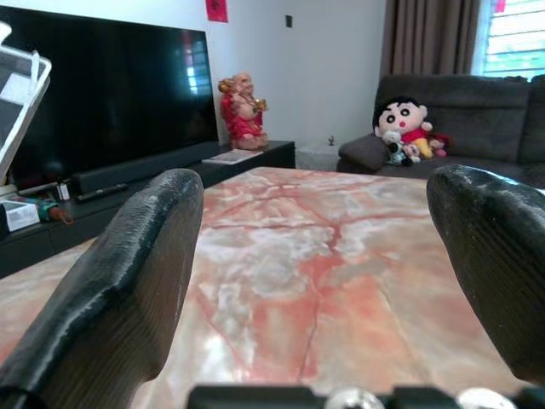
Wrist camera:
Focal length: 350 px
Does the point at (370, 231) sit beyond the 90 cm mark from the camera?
No
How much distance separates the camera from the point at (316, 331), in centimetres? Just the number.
30.9
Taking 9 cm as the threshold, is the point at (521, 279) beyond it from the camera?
No
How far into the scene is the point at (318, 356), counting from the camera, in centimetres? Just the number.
28.1
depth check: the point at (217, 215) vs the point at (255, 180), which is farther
point at (255, 180)
